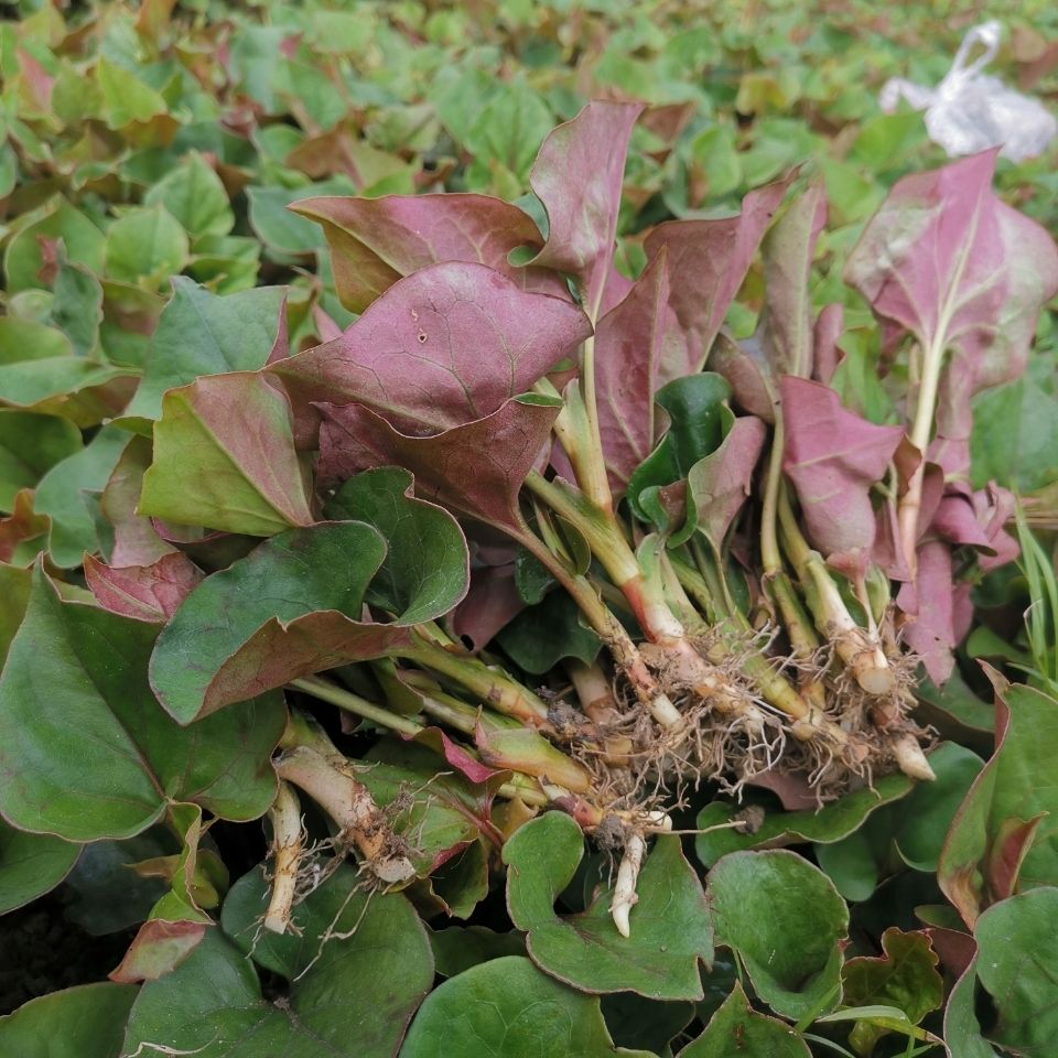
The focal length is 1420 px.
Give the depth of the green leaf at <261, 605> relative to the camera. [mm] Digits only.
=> 282
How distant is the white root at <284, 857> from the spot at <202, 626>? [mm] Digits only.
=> 50
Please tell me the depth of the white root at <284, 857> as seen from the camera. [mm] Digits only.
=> 284
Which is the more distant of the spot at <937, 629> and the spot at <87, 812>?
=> spot at <937, 629>
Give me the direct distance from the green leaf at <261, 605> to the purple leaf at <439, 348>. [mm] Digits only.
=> 62
